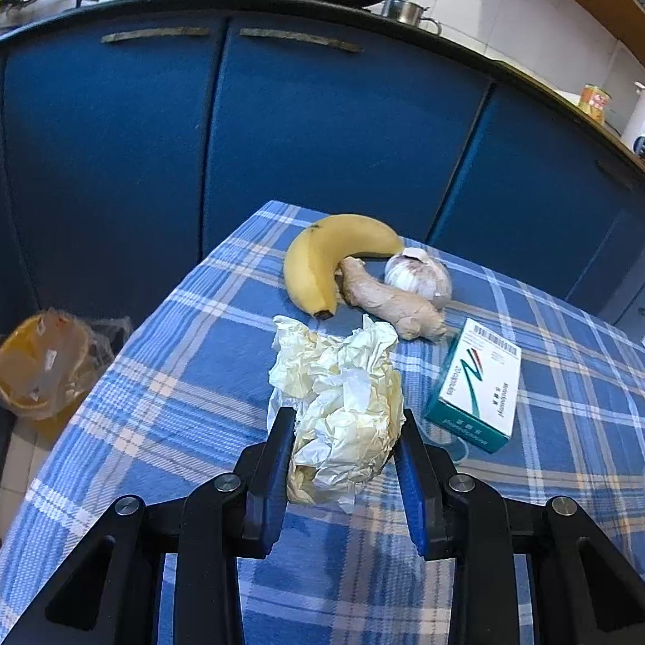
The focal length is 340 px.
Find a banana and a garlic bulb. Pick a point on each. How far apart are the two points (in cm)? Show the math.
Banana: pixel (333, 238), depth ≈ 25.4 cm
Garlic bulb: pixel (413, 271), depth ≈ 25.1 cm
Difference across the image ≈ 6.5 cm
Depth difference = 25.4 - 25.1 = 0.3 cm
Straight-line distance = √(difference across the image² + depth difference²) = √(6.5² + 0.3²) = 6.5 cm
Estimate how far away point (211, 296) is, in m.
0.219
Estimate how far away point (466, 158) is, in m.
0.479
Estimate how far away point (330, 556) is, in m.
0.122
